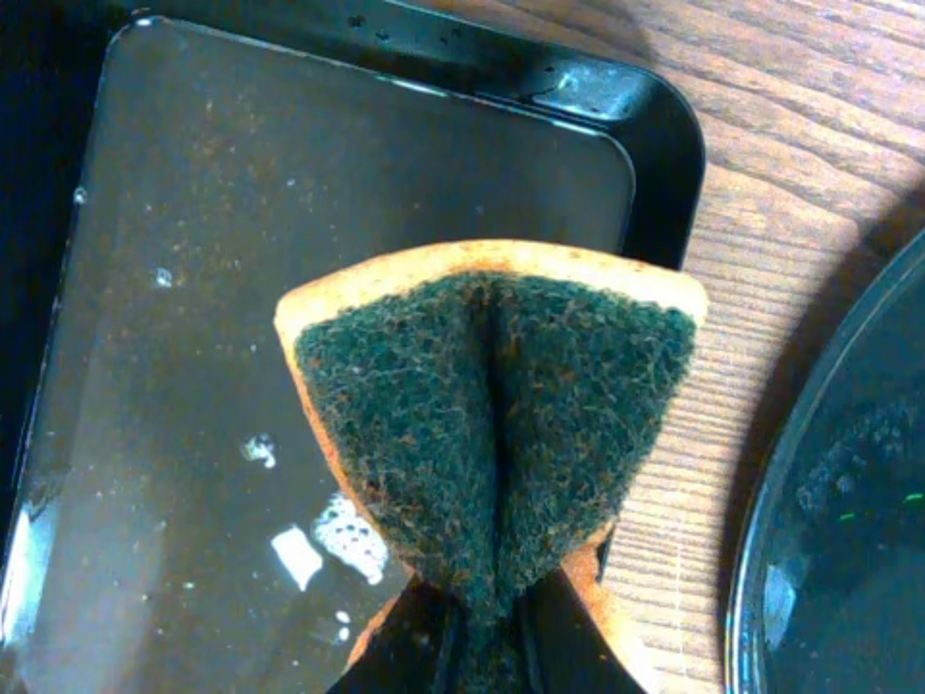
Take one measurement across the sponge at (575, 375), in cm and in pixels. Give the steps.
Physical span ≈ 4.9 cm
Endpoints: (364, 511), (703, 294)
Span in pixels = sqrt((703 - 364)^2 + (511 - 294)^2) = 403 px
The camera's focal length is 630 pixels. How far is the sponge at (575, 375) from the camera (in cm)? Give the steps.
Depth = focal length * physical span / span in pixels = 630 * 4.9 / 403 = 7.7 cm
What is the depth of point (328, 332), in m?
0.075
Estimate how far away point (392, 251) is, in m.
0.203
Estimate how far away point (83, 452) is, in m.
0.199
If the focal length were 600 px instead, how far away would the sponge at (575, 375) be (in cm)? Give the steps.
Depth = focal length * physical span / span in pixels = 600 * 4.9 / 403 = 7.3 cm
